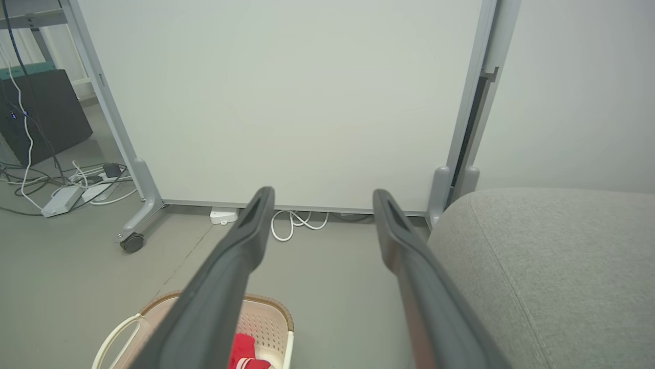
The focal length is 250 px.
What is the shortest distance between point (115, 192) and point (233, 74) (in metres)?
0.885

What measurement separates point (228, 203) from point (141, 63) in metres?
0.471

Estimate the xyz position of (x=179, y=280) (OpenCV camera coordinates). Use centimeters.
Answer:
(-40.8, 26.9, 68.7)

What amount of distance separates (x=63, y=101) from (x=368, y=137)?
2059mm

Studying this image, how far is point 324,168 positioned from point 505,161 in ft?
1.637

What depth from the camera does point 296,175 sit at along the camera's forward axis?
77.0cm

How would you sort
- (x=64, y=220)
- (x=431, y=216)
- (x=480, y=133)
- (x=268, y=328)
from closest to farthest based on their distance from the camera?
(x=268, y=328) → (x=480, y=133) → (x=431, y=216) → (x=64, y=220)

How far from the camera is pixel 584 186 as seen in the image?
67.0 centimetres

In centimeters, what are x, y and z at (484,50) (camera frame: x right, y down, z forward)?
(35.3, -29.5, 54.2)

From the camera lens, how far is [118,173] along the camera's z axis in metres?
1.167

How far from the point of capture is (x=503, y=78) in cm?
56.3

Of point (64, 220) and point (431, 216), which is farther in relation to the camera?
point (64, 220)

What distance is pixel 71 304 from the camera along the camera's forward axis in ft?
2.040

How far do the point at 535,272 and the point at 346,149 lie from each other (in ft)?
1.679

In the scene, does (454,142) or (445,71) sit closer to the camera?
(445,71)

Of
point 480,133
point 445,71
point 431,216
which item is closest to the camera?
point 445,71

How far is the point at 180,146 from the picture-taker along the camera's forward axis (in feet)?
2.499

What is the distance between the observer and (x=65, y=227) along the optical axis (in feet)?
2.908

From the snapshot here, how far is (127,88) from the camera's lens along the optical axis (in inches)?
26.92

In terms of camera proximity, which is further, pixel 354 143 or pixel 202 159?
pixel 202 159

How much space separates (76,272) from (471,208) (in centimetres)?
104.9

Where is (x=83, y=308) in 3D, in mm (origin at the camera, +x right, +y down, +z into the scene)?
(-627, 323, 611)

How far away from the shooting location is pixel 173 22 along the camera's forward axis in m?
0.582
